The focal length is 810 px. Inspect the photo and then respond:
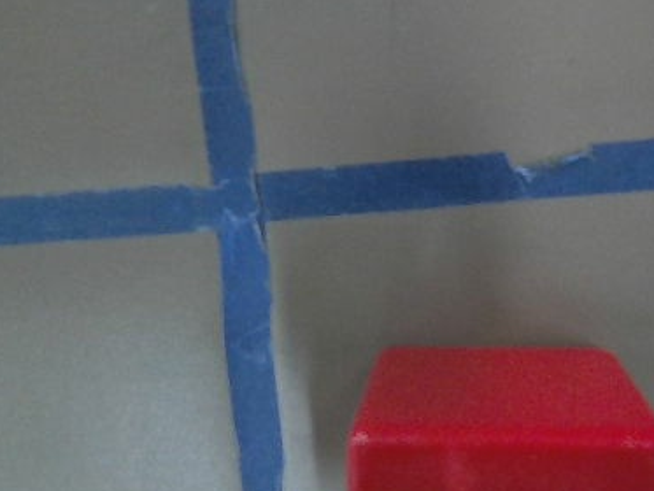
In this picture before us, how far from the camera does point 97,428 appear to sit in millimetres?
180

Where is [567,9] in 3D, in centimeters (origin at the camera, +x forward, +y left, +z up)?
(15.2, -4.5, 4.5)

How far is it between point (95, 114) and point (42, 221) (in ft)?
0.082

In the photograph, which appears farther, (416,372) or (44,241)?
(44,241)

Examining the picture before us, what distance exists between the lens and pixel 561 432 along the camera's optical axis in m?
0.118

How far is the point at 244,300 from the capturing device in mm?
171

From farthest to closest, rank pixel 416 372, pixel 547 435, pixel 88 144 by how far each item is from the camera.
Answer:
pixel 88 144, pixel 416 372, pixel 547 435

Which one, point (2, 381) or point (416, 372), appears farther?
point (2, 381)

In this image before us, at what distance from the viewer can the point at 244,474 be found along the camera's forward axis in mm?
177

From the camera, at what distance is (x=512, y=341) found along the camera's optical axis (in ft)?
0.536

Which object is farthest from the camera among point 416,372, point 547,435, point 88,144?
point 88,144

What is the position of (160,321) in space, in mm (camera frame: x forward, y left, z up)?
(174, 35, -16)

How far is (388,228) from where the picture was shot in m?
0.164

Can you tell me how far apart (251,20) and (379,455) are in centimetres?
8.8

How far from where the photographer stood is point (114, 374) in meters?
0.178

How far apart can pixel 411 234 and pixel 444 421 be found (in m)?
0.049

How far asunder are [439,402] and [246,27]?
8.2cm

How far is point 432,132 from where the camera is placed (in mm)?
159

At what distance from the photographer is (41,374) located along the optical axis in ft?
0.591

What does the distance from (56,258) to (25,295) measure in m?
0.011

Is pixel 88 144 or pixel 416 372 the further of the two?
pixel 88 144

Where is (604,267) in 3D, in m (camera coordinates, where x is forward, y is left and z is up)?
(0.158, -0.056, -0.004)

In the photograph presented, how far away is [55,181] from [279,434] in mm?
70
